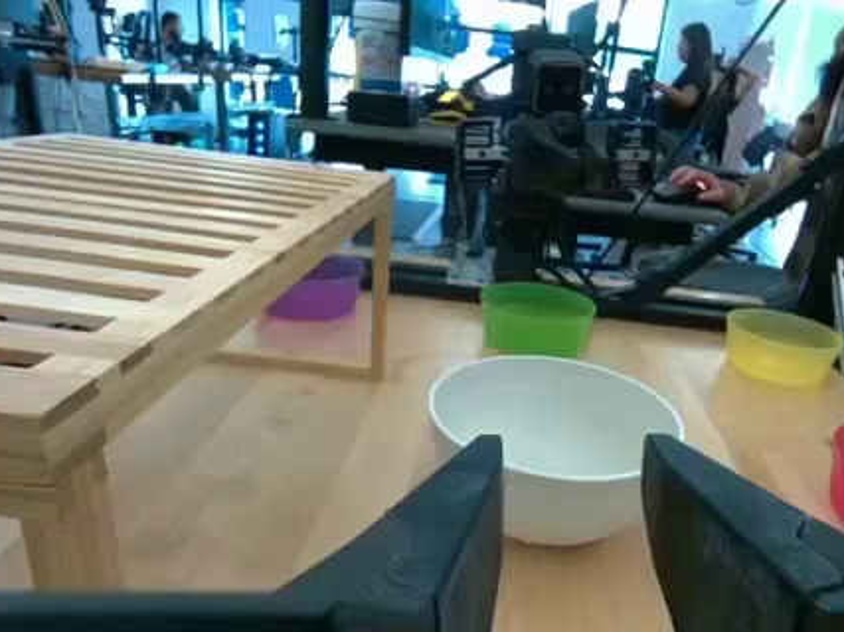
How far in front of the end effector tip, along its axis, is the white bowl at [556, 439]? approximately 0.28 metres
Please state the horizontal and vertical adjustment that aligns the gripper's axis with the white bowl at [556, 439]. right 0.01 metres, then down 0.13 metres
